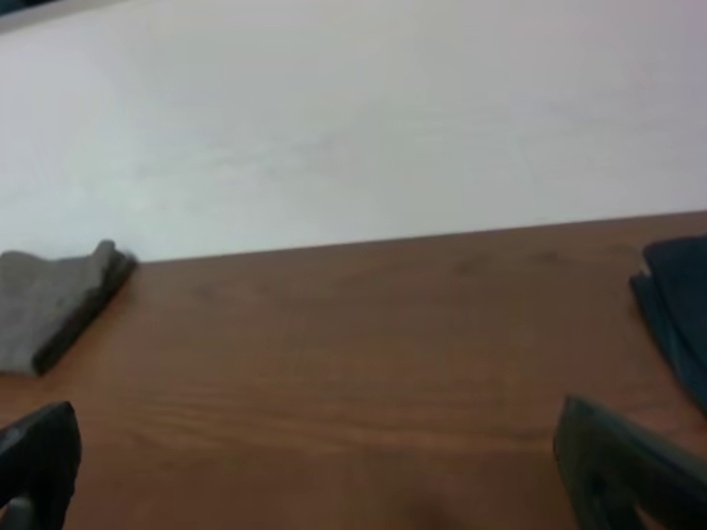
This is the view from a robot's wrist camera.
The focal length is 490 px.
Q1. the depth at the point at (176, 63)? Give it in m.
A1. From where the picture was taken, the point at (176, 63) is about 0.565 m away.

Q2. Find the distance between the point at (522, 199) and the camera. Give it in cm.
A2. From the viewpoint of this photo, the point at (522, 199) is 60.2 cm away.

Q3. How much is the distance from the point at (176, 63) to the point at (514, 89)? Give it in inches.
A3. distance from the point at (176, 63) to the point at (514, 89) is roughly 15.4 in

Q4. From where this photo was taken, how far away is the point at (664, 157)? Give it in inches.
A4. In this image, the depth of the point at (664, 157) is roughly 22.0 in.

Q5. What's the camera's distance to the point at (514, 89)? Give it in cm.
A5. Measured from the camera, the point at (514, 89) is 53.9 cm away.

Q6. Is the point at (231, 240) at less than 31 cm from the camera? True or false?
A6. false

